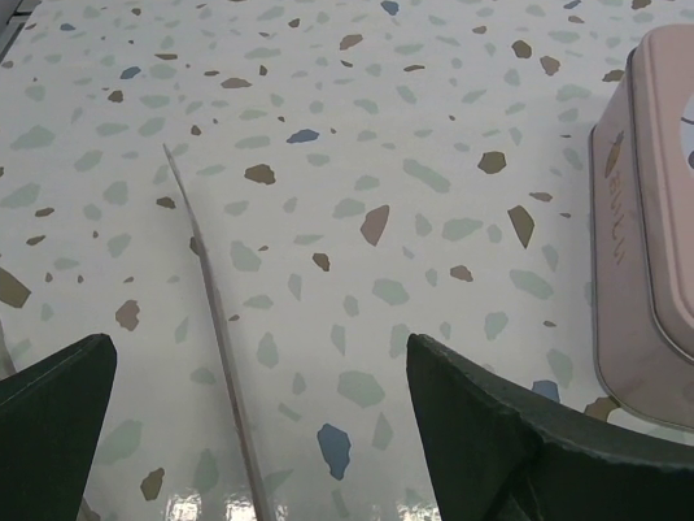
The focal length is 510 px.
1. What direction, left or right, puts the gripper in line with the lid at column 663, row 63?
The lid at column 663, row 63? right.
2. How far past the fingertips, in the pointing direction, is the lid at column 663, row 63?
Roughly 5.4in ahead of the tips.
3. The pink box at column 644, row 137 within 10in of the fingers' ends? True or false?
true
